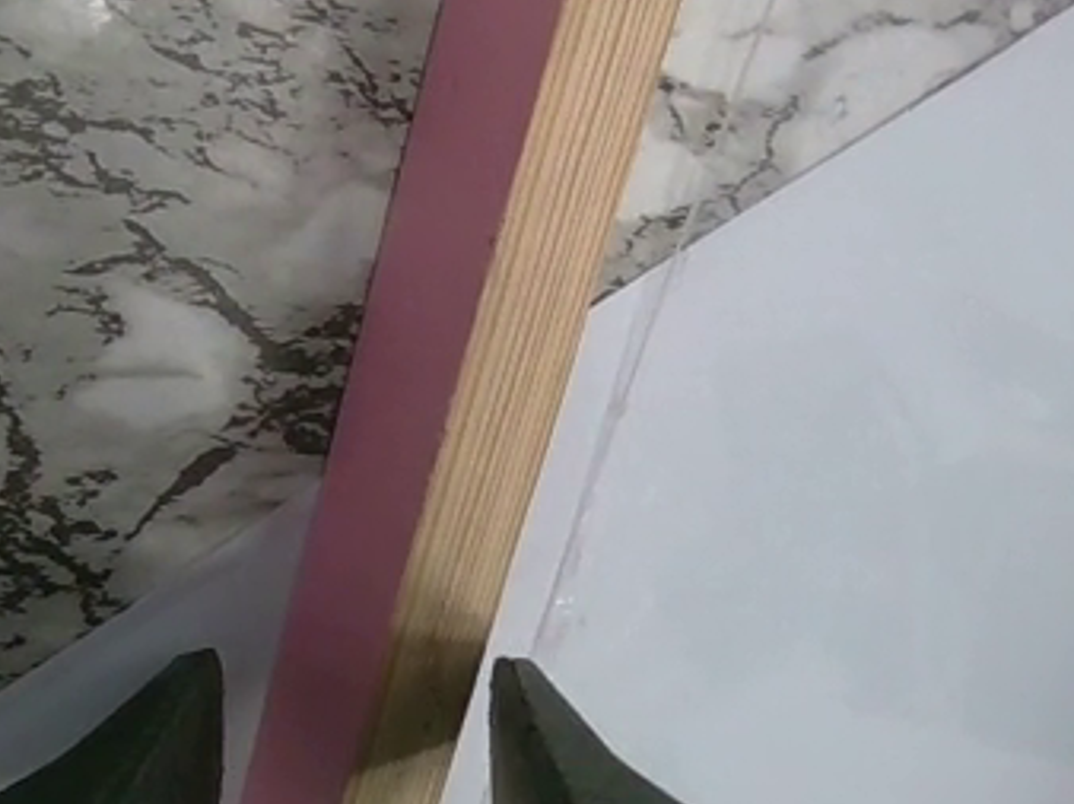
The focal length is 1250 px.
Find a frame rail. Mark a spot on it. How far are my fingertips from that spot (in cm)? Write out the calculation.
Where the fingertips would meet: at (354, 685), depth: about 14.9 cm
Frame rail: at (497, 227), depth: about 12.7 cm
Ahead = object depth - fingertip depth = 12.7 - 14.9 = -2.2 cm
Right of the fingertips: about 1.6 cm
Down from the fingertips: about -4.9 cm
Total distance = sqrt(ahead^2 + right^2 + down^2) = sqrt((-2.2)^2 + 1.6^2 + (-4.9)^2) = 5.6 cm
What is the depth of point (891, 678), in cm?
24.3
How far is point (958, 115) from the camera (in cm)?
18.7
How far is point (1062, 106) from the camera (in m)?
0.200
